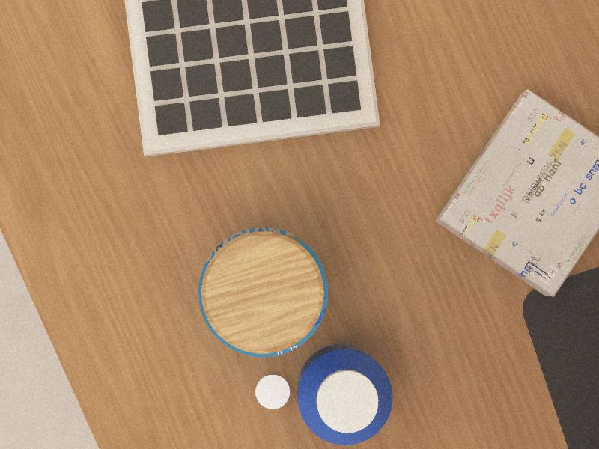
1. In this picture, how far from the camera is the bottle near (344, 395)?
In this image, the depth of the bottle near (344, 395) is roughly 75.4 centimeters.
2. In this picture, how far from the camera is the jar near (263, 292)?
In this image, the depth of the jar near (263, 292) is roughly 72.3 centimeters.
3. In this picture, how far from the camera is the coin near (272, 391)?
In this image, the depth of the coin near (272, 391) is roughly 84.9 centimeters.
4. In this picture, how far from the camera is the box near (531, 194)?
In this image, the depth of the box near (531, 194) is roughly 82.7 centimeters.
5. The coin near (272, 391) — how wide is it in reality?
Measured across, the coin near (272, 391) comes to 1.9 centimeters.
6. Can you estimate how wide the jar near (263, 292) actually is?
Side to side, the width of the jar near (263, 292) is about 6.3 centimeters.
